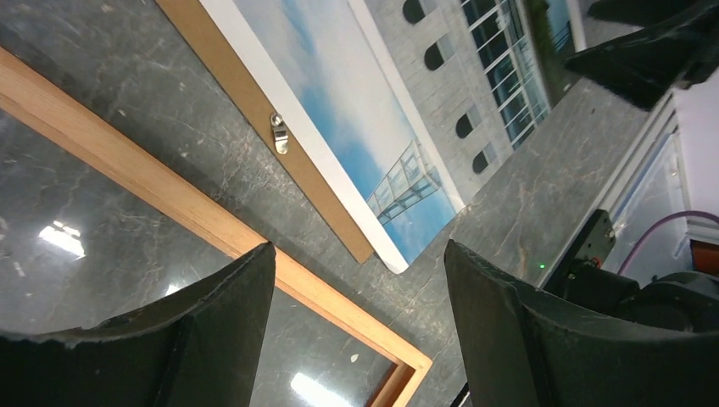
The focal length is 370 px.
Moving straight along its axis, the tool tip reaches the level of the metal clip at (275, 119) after 0.092m.
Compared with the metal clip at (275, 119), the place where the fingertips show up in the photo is lower.
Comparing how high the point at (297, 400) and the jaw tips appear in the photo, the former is lower.
